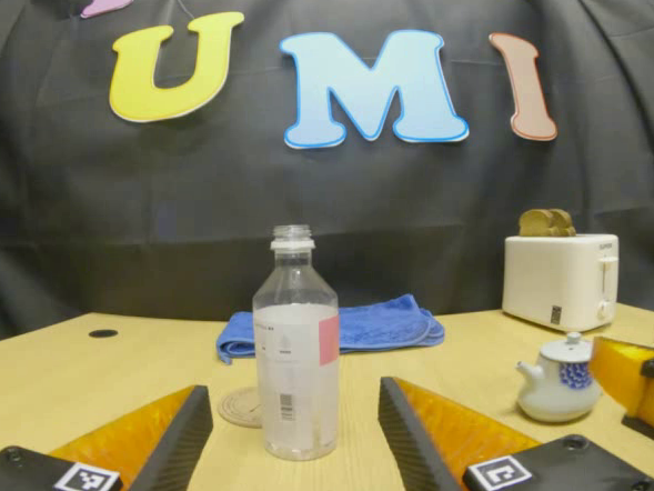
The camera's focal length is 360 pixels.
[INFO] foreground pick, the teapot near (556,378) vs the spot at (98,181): teapot near (556,378)
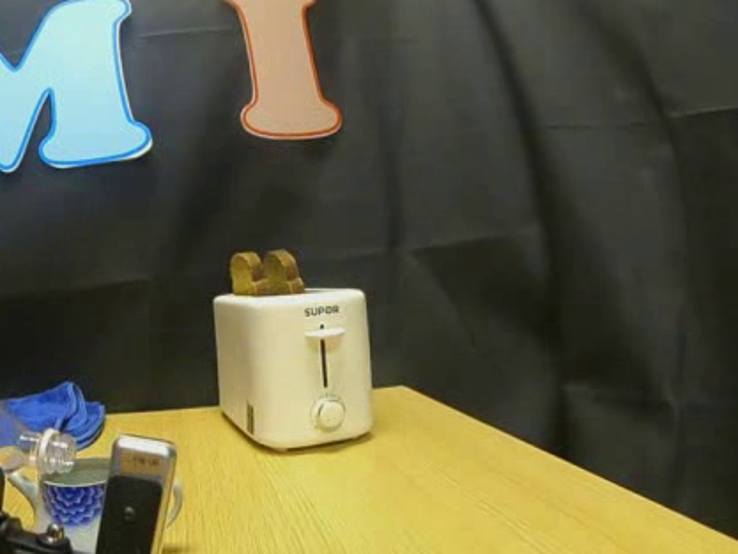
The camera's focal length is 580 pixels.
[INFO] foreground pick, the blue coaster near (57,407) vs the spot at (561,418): blue coaster near (57,407)
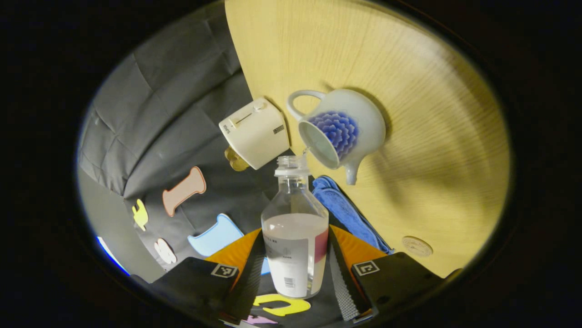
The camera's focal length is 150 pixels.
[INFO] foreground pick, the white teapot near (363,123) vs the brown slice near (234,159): white teapot
